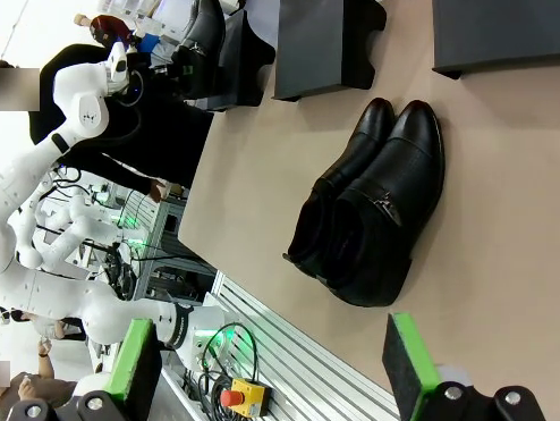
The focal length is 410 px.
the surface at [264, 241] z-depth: 0.800 metres
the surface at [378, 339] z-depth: 0.501 metres
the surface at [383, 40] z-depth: 0.648 metres
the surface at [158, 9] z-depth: 3.410 metres
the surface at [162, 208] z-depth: 2.058 metres
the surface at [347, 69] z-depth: 0.618 metres
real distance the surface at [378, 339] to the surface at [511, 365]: 0.190 metres
